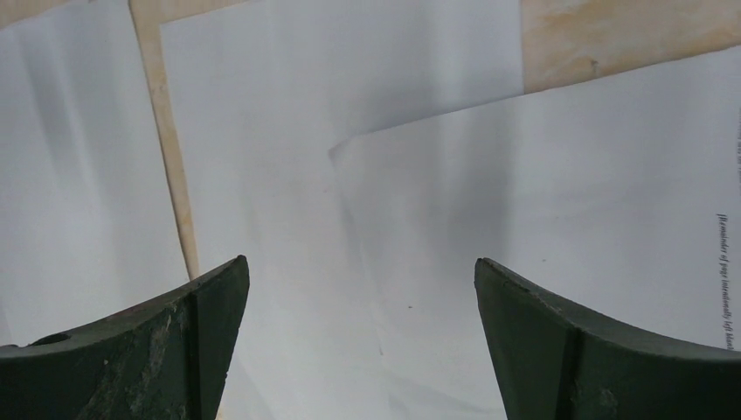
Is the thin white paper sheet seen at x=572, y=181 less than 0.06 m from the gripper's fingertips?
Nope
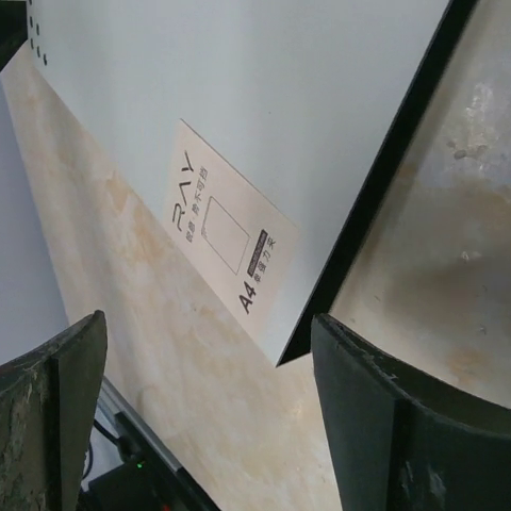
Is the printed label less than 0.03 m from the gripper's fingertips?
Nope
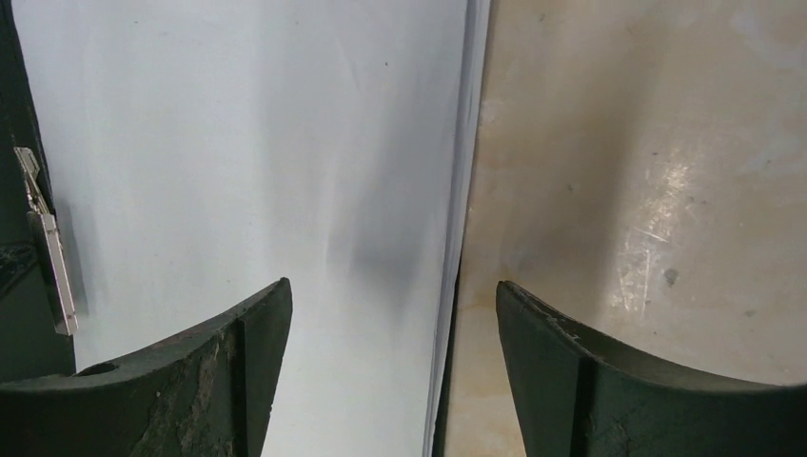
Is the metal clip less than 0.1 m from the gripper's fingertips?
Nope
